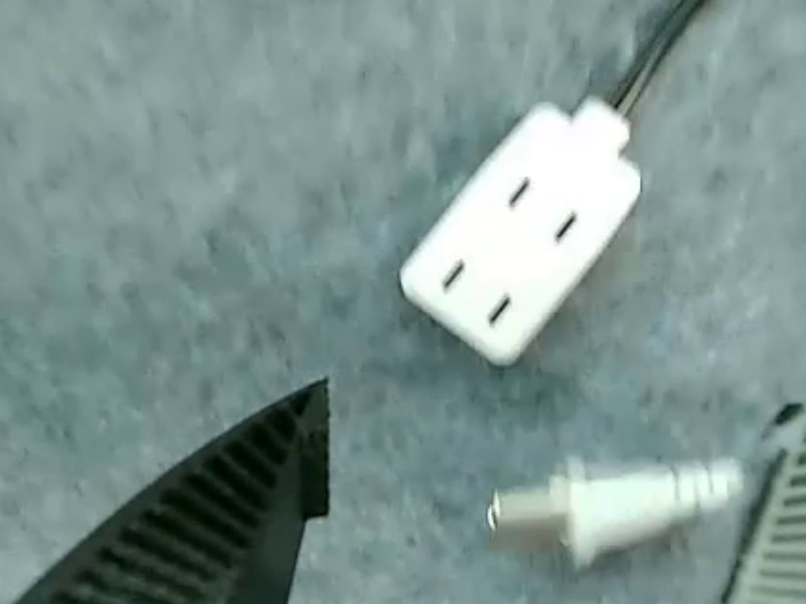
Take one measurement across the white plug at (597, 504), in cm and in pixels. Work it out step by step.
True span ≈ 4.8 cm
Endpoints: (500, 545), (698, 463)
Apparent span = sqrt((698 - 500)^2 + (545 - 463)^2) = 214 px
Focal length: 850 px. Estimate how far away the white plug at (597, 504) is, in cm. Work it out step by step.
Distance = focal length * true span / apparent span = 850 * 4.8 / 214 = 19.1 cm
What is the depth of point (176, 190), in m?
0.20
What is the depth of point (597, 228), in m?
0.17
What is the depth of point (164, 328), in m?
0.20
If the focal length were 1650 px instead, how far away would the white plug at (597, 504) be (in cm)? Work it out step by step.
Distance = focal length * true span / apparent span = 1650 * 4.8 / 214 = 37.0 cm
